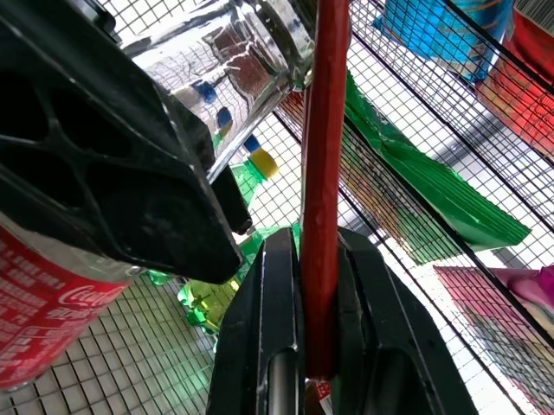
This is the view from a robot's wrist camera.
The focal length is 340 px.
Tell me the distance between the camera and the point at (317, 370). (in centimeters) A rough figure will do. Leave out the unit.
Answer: 7
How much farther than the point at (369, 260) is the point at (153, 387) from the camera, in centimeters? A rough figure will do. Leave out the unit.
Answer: 14
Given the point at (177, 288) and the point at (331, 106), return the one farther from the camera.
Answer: point at (177, 288)
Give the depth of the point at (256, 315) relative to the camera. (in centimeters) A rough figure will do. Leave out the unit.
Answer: 6
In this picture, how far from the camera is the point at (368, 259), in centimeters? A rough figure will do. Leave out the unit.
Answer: 8
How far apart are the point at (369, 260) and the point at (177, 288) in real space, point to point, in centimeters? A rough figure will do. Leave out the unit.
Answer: 31
